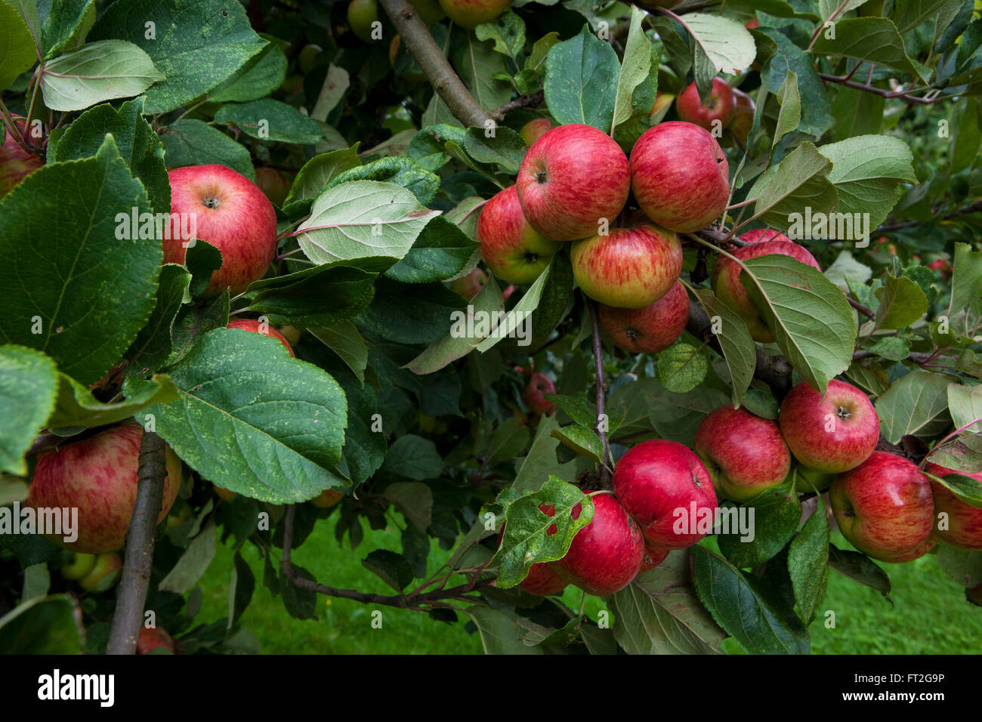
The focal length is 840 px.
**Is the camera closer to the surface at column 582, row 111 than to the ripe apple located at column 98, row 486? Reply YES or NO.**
NO

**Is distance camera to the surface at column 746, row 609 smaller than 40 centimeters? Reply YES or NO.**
NO

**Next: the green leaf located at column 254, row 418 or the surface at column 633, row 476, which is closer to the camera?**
the green leaf located at column 254, row 418

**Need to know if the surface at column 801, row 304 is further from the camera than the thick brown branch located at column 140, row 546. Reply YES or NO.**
YES

